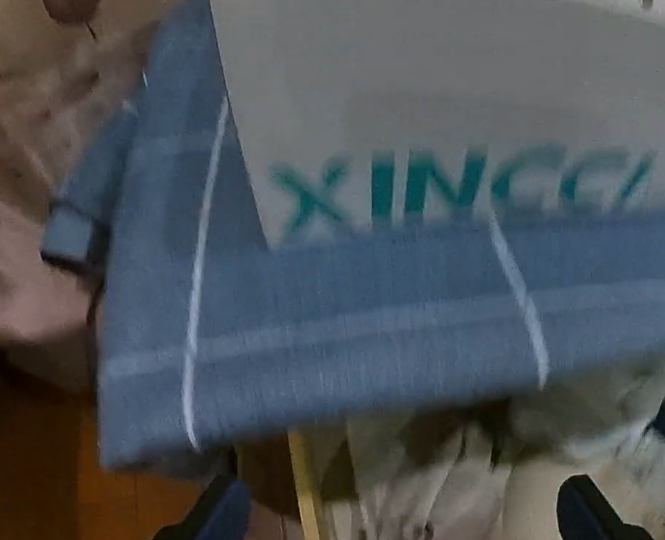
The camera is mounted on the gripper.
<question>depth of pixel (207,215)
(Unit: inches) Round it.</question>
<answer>About 8 inches from the camera.</answer>
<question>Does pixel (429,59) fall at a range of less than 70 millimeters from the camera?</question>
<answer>no</answer>
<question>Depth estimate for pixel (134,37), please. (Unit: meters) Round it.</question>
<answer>That's 0.41 meters.</answer>
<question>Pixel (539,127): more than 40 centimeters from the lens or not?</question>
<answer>no</answer>
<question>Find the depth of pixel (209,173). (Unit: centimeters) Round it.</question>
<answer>The camera is 22 centimeters from pixel (209,173).</answer>
